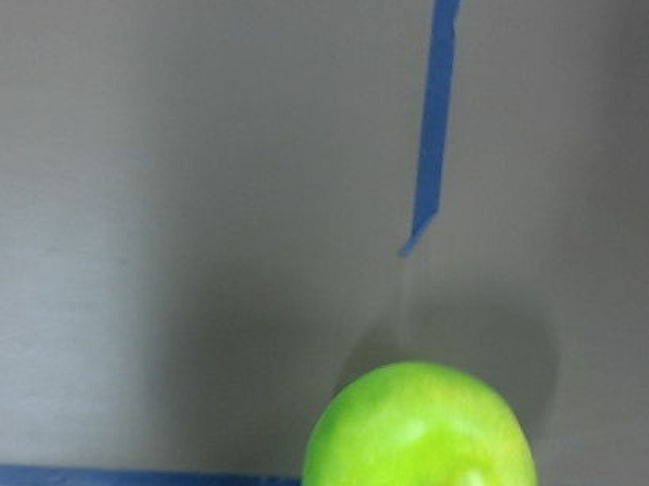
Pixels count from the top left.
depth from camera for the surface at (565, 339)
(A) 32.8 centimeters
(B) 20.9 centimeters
A
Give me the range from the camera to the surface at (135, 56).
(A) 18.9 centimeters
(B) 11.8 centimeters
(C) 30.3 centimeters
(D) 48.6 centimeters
C
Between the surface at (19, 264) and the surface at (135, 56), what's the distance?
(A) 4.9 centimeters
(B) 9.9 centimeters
B
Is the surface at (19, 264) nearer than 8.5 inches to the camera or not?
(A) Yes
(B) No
B
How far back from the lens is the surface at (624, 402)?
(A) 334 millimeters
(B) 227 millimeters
A
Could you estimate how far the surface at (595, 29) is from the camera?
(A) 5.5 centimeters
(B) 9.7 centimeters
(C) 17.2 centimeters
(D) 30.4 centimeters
D
